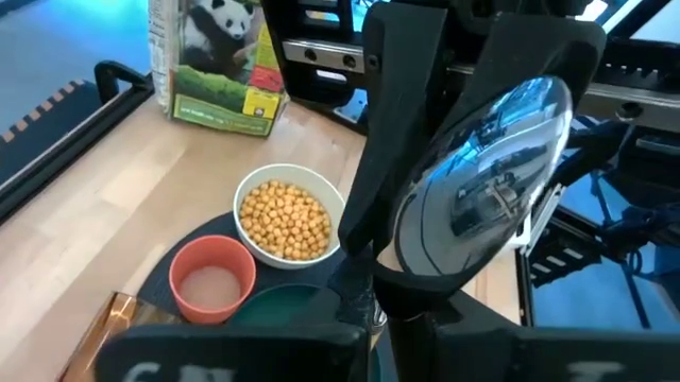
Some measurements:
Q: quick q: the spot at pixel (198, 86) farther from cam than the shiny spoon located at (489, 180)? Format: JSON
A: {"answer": true}
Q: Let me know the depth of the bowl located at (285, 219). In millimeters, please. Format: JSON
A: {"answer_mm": 461}
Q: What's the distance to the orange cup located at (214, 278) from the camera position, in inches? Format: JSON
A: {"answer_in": 15.5}
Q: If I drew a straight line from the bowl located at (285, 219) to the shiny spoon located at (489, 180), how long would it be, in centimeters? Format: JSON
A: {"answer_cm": 40.6}
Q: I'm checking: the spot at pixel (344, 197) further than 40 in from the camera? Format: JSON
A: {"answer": false}
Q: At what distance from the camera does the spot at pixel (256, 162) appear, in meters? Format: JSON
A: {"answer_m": 0.559}
